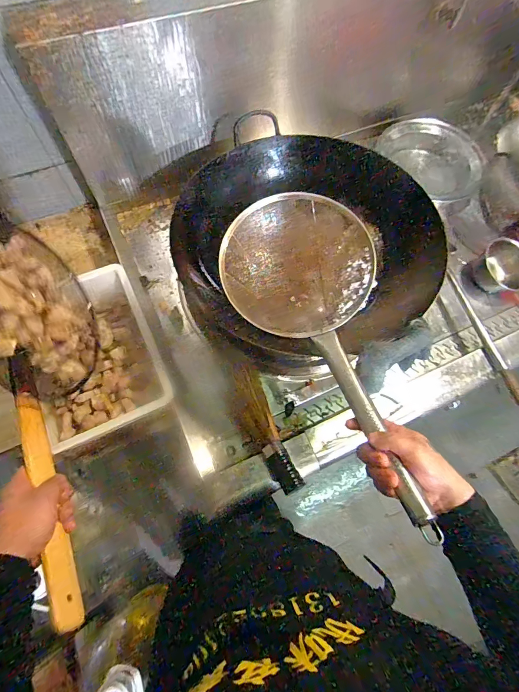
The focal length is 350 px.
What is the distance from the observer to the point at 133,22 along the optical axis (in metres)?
0.638

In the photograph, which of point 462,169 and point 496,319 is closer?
point 496,319

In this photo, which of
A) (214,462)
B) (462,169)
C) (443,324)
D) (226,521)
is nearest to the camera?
(226,521)

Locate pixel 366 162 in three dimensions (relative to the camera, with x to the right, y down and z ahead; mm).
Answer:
(234, -400, 769)

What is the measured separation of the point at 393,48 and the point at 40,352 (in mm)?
1178

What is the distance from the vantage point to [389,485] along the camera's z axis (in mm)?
419

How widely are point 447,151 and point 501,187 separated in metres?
0.239

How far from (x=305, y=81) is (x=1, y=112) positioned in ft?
2.831

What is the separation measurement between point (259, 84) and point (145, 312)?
2.928 feet

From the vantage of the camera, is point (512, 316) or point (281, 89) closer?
point (512, 316)

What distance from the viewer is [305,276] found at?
2.246ft

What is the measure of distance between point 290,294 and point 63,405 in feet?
1.724

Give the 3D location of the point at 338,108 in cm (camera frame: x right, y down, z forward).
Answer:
(25.8, -77.1, 114.4)

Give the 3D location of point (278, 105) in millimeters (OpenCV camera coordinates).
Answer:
(63, -817, 1194)

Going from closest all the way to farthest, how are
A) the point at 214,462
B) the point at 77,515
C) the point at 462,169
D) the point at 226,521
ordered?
the point at 77,515 → the point at 226,521 → the point at 214,462 → the point at 462,169

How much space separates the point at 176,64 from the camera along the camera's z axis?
70.9cm

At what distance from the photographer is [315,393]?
0.816 meters

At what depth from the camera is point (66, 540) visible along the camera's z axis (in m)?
0.408

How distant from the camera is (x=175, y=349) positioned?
84.3 centimetres

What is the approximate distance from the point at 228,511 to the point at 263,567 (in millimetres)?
109

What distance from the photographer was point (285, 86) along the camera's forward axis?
1.150 m

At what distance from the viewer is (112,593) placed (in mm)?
530
